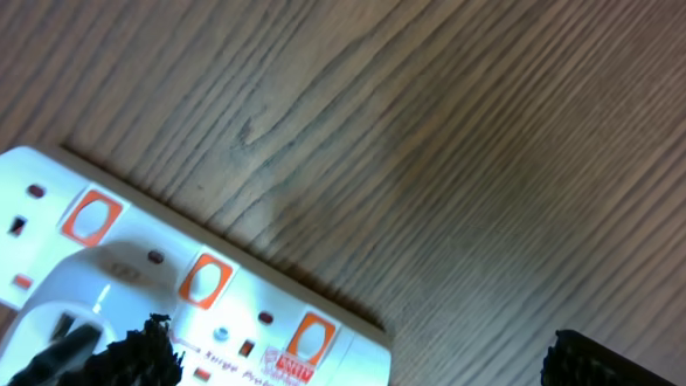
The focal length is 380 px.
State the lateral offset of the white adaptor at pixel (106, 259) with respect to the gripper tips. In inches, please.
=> left: 3.9 in
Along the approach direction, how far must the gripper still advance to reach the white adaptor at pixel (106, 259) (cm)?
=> 4.9 cm
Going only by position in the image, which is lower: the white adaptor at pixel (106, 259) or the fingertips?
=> the fingertips
